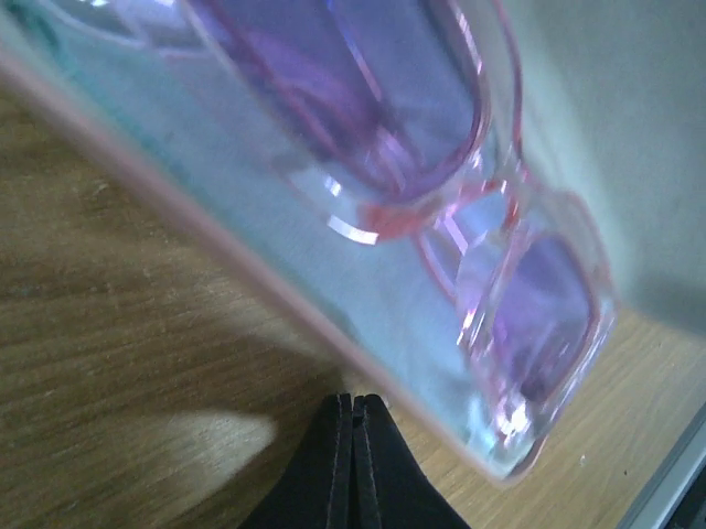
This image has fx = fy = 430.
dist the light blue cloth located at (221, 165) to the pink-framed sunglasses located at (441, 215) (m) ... 0.058
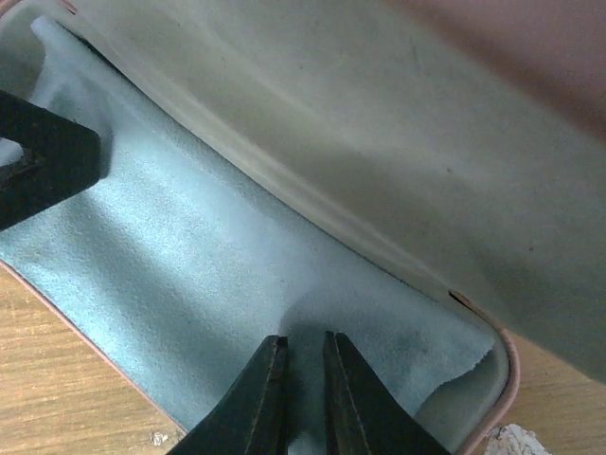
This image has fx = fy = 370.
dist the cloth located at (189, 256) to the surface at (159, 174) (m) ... 0.024
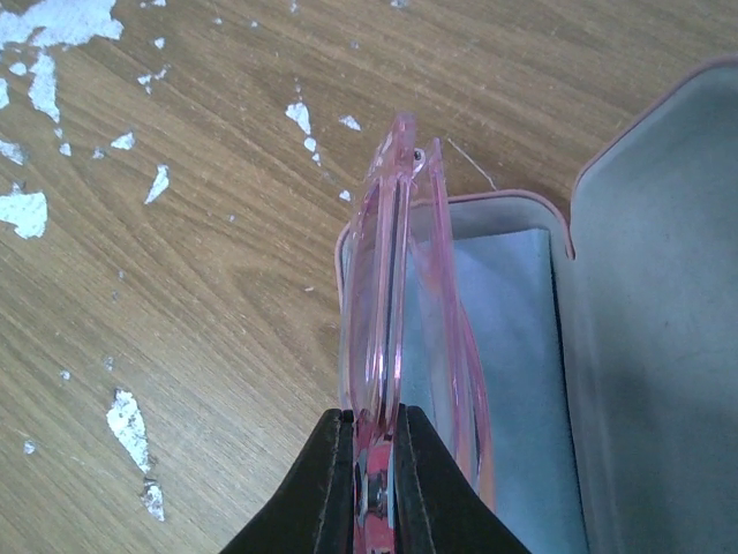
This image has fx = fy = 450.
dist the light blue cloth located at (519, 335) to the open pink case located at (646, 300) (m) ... 0.039
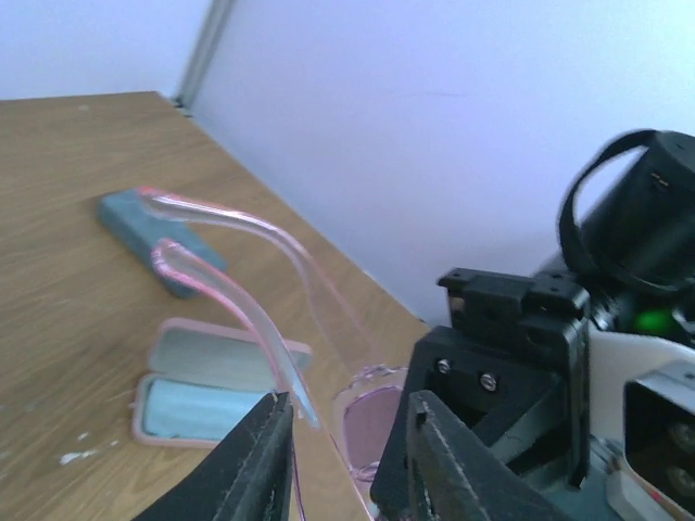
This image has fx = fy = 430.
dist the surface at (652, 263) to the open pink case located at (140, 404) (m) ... 0.420
